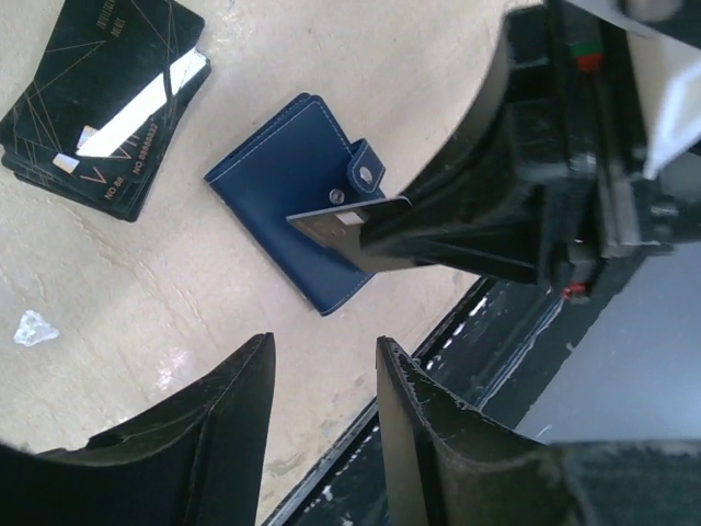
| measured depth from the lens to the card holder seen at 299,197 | 25.9 cm |
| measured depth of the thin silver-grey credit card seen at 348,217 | 20.7 cm |
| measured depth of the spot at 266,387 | 12.7 cm |
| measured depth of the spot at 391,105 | 29.4 cm |
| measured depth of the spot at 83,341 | 23.1 cm |
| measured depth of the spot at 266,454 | 29.0 cm |
